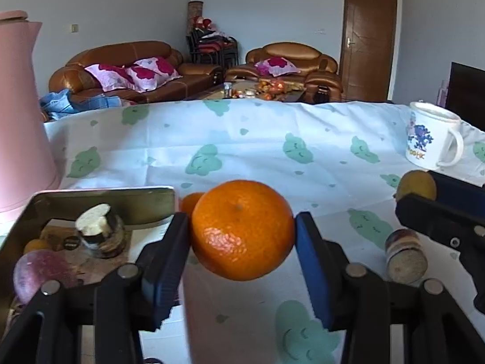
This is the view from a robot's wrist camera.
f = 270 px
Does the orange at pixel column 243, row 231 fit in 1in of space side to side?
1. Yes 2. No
2.
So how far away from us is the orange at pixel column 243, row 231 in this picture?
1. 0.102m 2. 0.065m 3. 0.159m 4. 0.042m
1.
